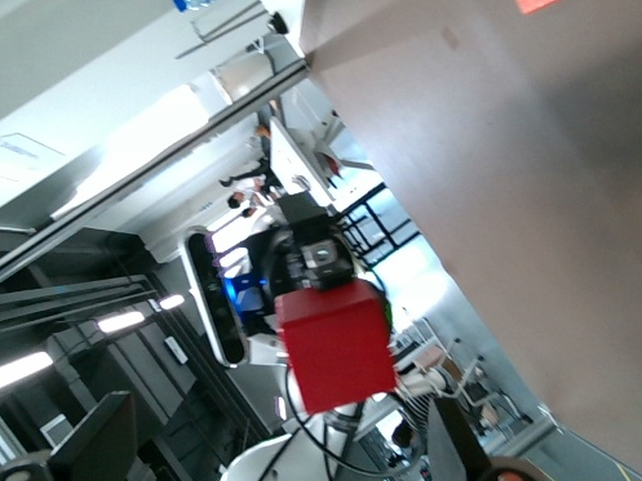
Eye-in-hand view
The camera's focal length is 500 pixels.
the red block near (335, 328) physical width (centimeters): 5.8
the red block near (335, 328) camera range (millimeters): 283
